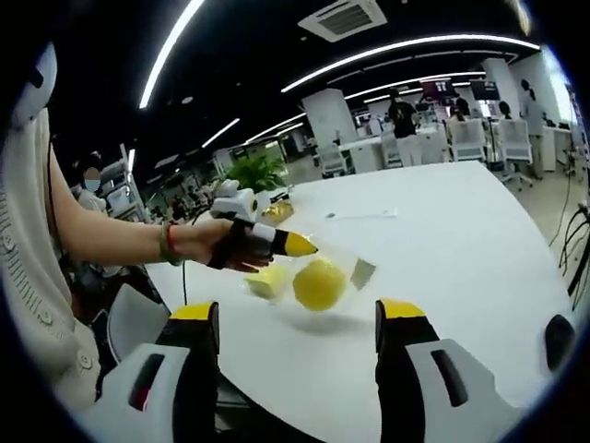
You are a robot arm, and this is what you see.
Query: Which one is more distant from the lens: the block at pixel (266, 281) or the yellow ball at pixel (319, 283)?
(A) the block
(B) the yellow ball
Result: A
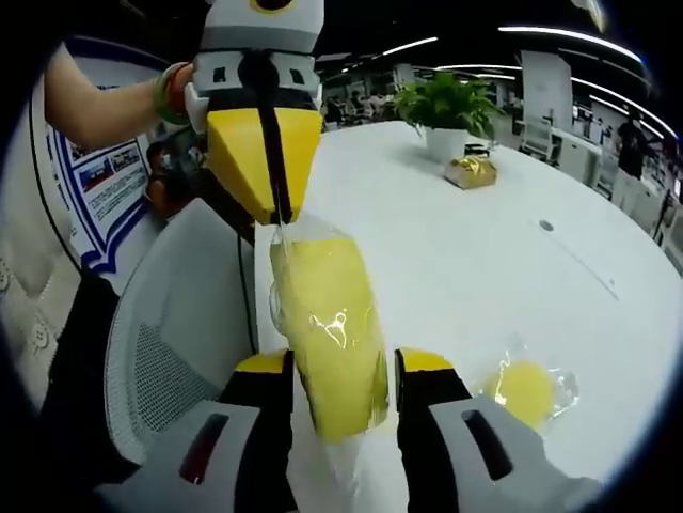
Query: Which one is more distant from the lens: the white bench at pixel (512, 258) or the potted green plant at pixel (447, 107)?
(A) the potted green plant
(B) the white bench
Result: A
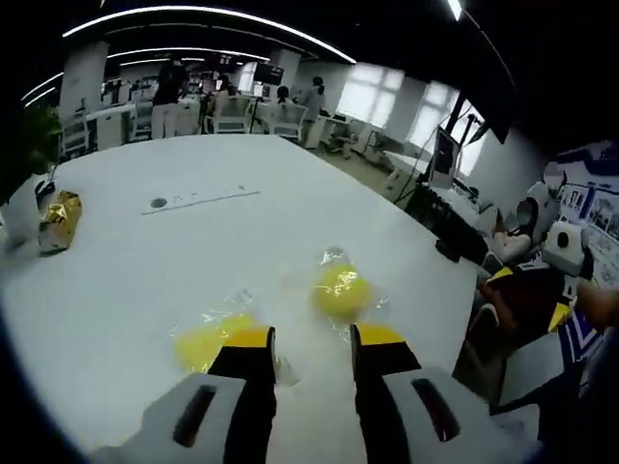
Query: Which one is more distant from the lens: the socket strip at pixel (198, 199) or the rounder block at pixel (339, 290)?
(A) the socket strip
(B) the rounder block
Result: A
